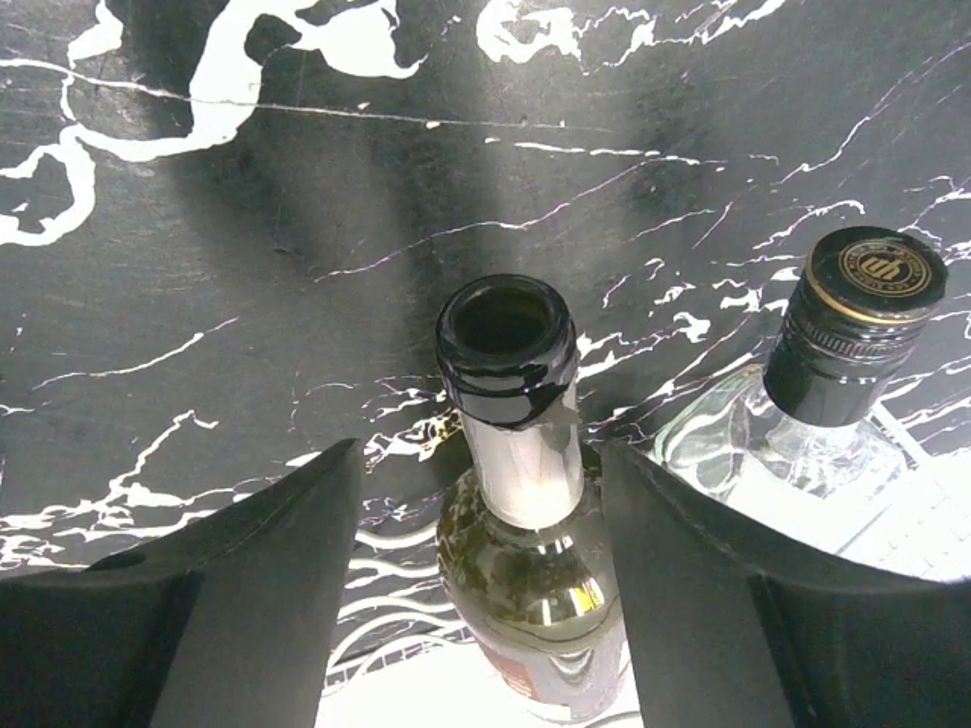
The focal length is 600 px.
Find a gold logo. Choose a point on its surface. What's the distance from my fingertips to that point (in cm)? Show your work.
Where the fingertips would meet: at (480, 449), depth: about 14.9 cm
Gold logo: at (882, 266), depth: about 13.0 cm
Forward = object depth - fingertip depth = 13.0 - 14.9 = -1.9 cm
Right of the fingertips: about 8.9 cm
Down from the fingertips: about -4.3 cm
Total distance = sqrt(forward^2 + right^2 + down^2) = sqrt((-1.9)^2 + 8.9^2 + (-4.3)^2) = 10.1 cm
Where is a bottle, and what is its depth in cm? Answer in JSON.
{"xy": [524, 549], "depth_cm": 17.3}
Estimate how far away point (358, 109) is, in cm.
12.2
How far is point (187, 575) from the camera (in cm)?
6.3
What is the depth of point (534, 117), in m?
0.134
